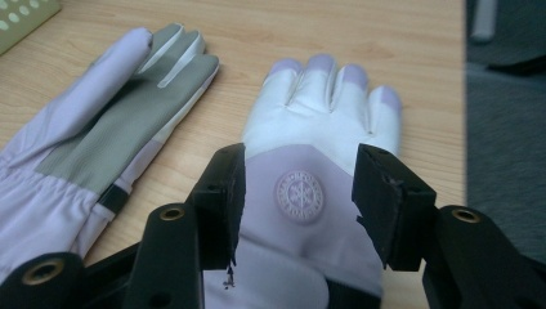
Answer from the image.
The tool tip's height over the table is 0.08 m.
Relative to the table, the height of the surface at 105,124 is 0.03 m.
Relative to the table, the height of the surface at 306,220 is 0.02 m.
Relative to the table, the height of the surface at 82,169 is 0.03 m.
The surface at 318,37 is 0.00 m above the table.
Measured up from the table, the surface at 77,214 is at 0.02 m.
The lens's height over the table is 0.18 m.
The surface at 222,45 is 0.00 m above the table.
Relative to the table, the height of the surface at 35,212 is 0.03 m.
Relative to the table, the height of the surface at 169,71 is 0.02 m.
